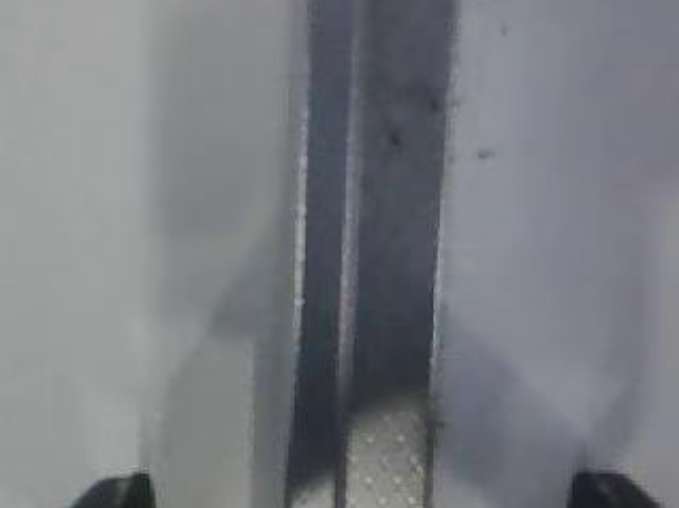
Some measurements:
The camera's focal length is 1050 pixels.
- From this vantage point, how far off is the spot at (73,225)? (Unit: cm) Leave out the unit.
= 12.2
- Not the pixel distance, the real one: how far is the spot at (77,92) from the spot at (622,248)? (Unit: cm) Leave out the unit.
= 6.6
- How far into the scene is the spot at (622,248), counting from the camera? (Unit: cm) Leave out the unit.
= 12.5
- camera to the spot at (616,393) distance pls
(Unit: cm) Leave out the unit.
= 12.8
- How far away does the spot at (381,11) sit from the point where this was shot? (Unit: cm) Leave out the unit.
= 11.9
